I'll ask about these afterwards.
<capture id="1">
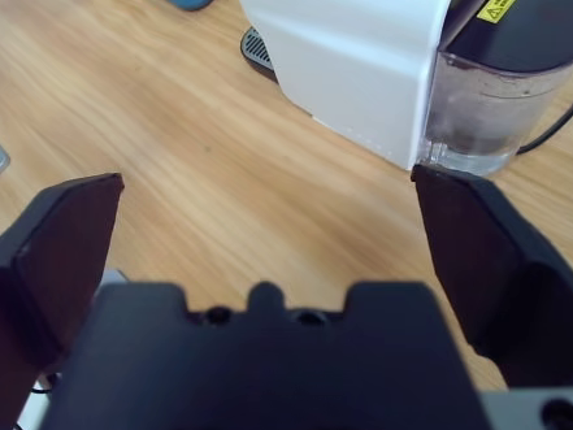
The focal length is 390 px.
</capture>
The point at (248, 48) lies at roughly 46 cm from the camera.
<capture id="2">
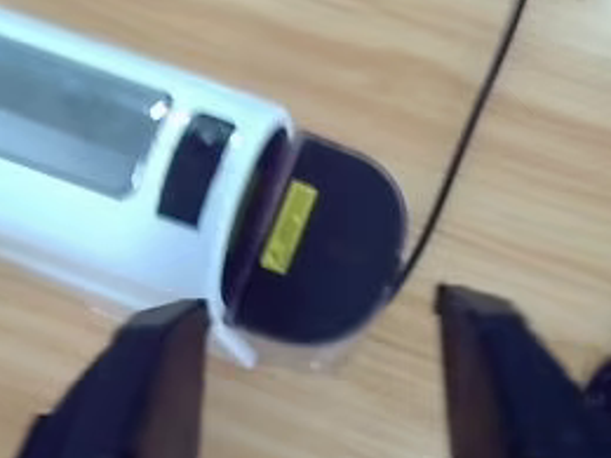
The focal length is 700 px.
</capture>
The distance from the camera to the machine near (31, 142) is 30 cm.
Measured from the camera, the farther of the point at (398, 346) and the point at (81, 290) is the point at (398, 346).
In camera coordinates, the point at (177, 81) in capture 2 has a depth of 32 cm.
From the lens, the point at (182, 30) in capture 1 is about 53 cm away.
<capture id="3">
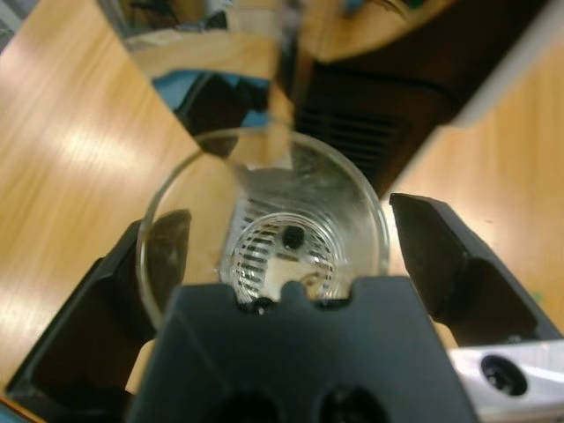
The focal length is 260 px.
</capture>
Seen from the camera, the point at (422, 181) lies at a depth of 19 cm.
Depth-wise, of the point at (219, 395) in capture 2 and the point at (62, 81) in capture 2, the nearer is the point at (62, 81) in capture 2.
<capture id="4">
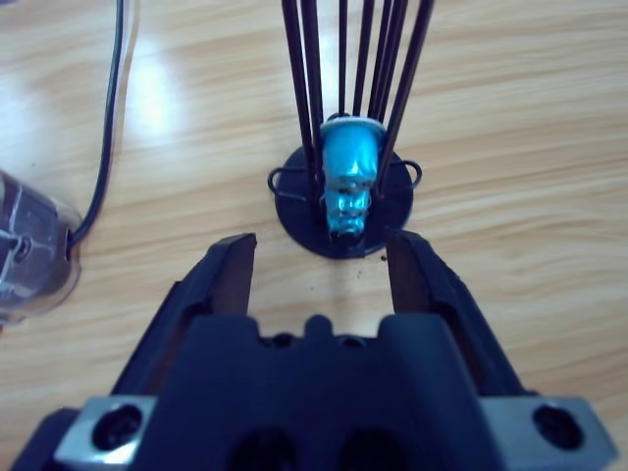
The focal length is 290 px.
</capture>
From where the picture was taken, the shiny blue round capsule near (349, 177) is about 13 cm away.
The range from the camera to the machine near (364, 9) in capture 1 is 24 cm.
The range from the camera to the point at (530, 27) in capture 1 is 22 cm.
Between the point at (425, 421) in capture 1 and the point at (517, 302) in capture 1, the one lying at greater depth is the point at (517, 302) in capture 1.
